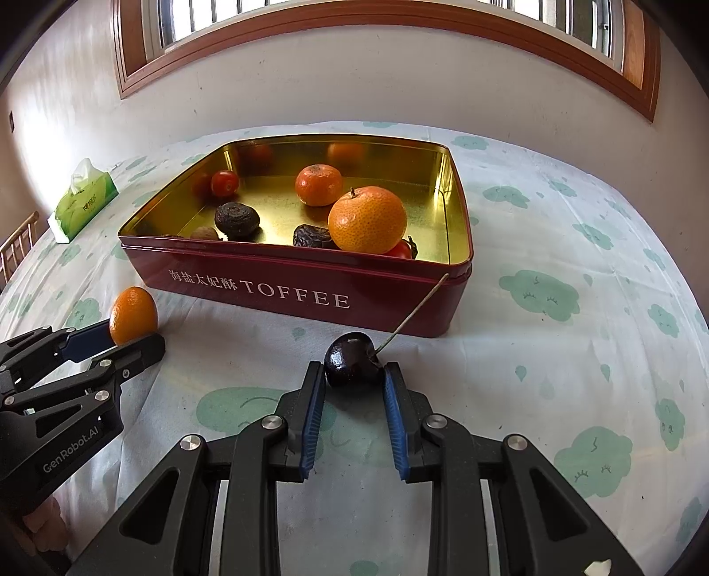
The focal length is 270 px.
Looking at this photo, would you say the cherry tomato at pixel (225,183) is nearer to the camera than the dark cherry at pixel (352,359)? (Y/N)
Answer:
N
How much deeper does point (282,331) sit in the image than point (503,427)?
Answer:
3.9 centimetres
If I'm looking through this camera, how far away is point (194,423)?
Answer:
11.1 centimetres
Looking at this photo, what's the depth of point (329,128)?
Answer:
39.6 centimetres
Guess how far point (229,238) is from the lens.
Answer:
19.7 centimetres
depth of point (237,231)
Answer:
19.1 centimetres
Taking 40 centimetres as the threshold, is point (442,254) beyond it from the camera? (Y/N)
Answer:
N
